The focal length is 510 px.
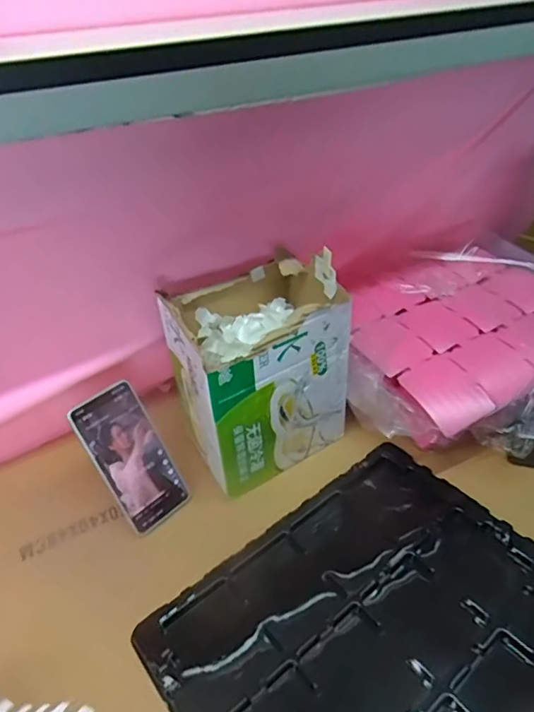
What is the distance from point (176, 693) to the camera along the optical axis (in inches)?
17.60

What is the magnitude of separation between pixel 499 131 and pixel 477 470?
2.229 feet

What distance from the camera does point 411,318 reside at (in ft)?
2.417

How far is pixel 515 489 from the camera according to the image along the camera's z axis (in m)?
0.647

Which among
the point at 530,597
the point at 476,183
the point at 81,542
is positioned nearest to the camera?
the point at 530,597

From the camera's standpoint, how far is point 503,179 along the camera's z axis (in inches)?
45.46

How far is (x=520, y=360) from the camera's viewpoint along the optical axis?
2.153 feet

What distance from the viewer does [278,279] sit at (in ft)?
2.155

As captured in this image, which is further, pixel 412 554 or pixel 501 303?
pixel 501 303

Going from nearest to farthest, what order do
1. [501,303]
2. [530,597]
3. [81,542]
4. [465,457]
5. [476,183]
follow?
[530,597] → [81,542] → [465,457] → [501,303] → [476,183]

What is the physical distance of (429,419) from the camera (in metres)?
0.610

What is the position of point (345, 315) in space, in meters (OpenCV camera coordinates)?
(0.088, -0.045, 0.574)

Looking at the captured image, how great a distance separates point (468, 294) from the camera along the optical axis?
795 millimetres

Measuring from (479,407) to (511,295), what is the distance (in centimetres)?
25.8

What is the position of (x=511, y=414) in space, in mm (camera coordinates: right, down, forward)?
(286, 68, 599)

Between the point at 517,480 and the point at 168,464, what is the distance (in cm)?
43.5

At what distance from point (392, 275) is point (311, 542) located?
448mm

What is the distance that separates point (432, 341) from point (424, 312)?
73 mm

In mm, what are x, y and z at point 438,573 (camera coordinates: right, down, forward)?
(175, 223, 525)

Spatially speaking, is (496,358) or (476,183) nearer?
(496,358)

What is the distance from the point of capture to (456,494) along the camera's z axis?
23.68 inches

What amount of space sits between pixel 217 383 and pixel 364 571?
25.1cm
